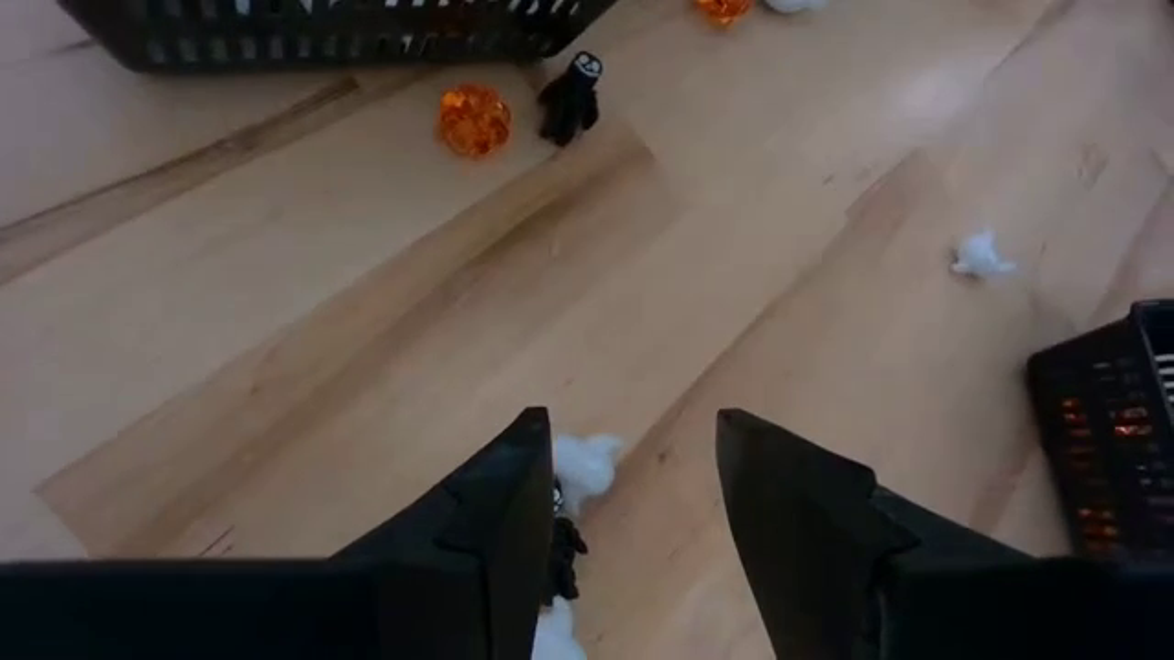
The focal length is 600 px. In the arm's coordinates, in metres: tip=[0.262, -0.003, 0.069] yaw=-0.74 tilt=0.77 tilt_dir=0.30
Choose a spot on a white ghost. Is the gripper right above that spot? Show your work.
White ghost: pixel (980, 263)
Going straight down, the gripper lands at: (514, 466)
Error right in the image ≈ 0.220 m
Error up in the image ≈ 0.098 m
Image right, in the arm's axes = (cos(yaw), sin(yaw)) = (cos(-0.74), sin(-0.74)) = (0.738, -0.674)
Image up, in the arm's axes = (-sin(yaw), cos(yaw)) = (0.674, 0.738)
Move = error right · image right + error up · image up = 0.220 · (0.738, -0.674) + 0.098 · (0.674, 0.738) = (0.228, -0.076) m
Goal = tip + move = (0.262, -0.003) + (0.228, -0.076) = (0.490, -0.079) m
Distance to move = √(0.228² + (-0.076)²) = 0.240 m
Lined up (within 0.02 m)? 0.240 ≥ 0.02, so no
